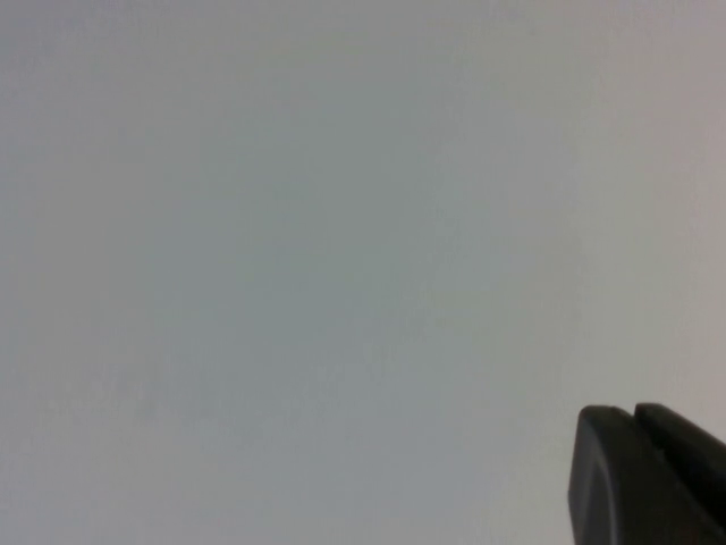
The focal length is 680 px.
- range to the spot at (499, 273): 325 mm
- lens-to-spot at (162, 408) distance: 333 mm
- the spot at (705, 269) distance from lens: 325 mm
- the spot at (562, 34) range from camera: 316 mm
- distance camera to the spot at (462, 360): 329 mm
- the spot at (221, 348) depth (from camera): 330 mm
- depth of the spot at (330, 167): 321 mm
